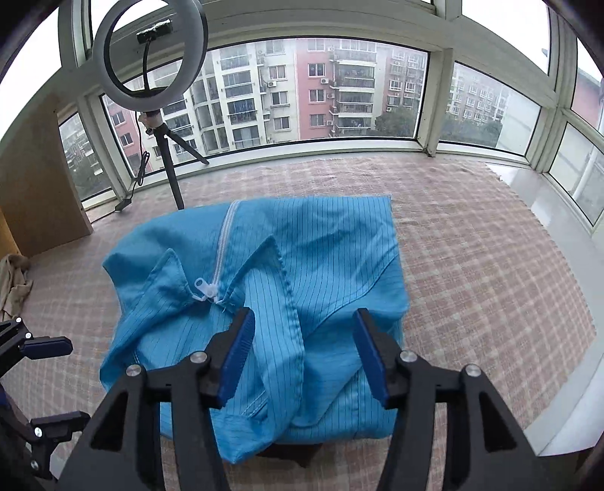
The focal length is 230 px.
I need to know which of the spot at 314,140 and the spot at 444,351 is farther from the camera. That's the spot at 314,140.
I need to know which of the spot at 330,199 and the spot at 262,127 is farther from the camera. That's the spot at 262,127.
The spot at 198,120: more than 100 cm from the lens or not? No
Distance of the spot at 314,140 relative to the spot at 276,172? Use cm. Best guess: 15.4 cm.
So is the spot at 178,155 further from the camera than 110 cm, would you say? No
